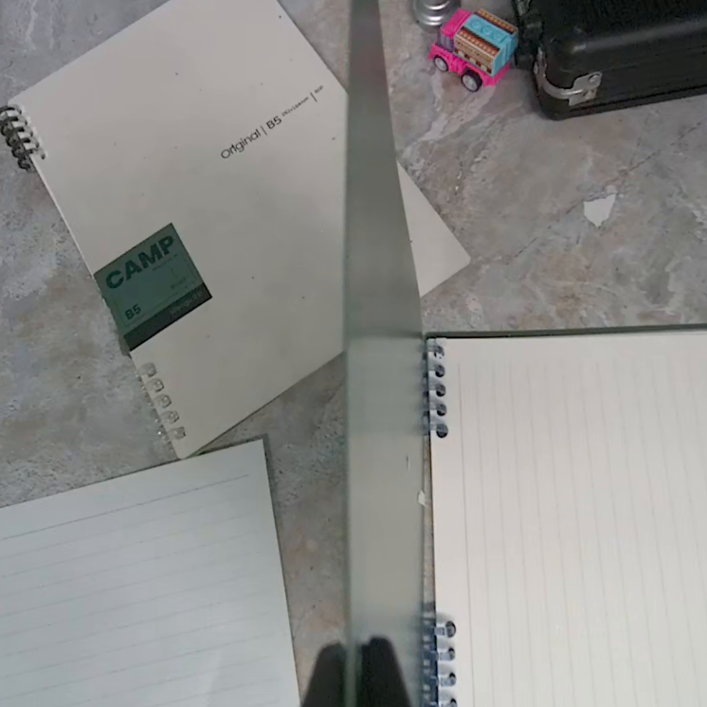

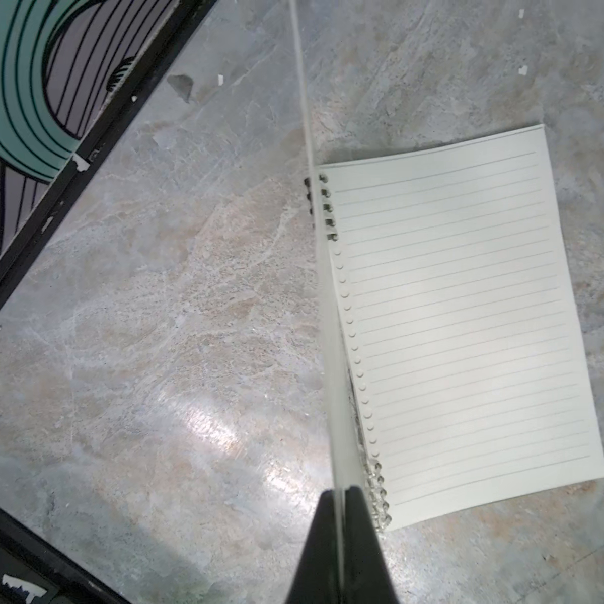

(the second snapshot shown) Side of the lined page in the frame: right.
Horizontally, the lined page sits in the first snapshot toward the left.
